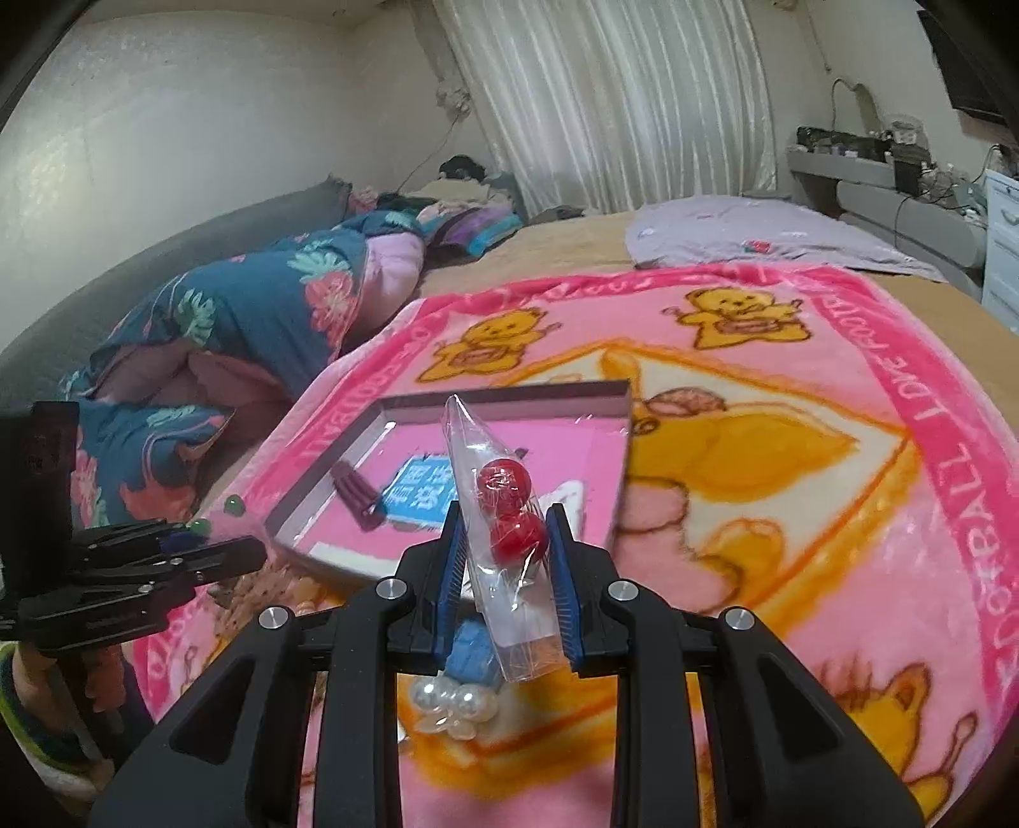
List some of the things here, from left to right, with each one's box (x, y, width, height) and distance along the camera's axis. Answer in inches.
1. pink open box: [266, 382, 365, 196], 14.0 in
2. purple hair clip: [331, 460, 55, 72], 13.4 in
3. blue card: [382, 455, 75, 73], 13.5 in

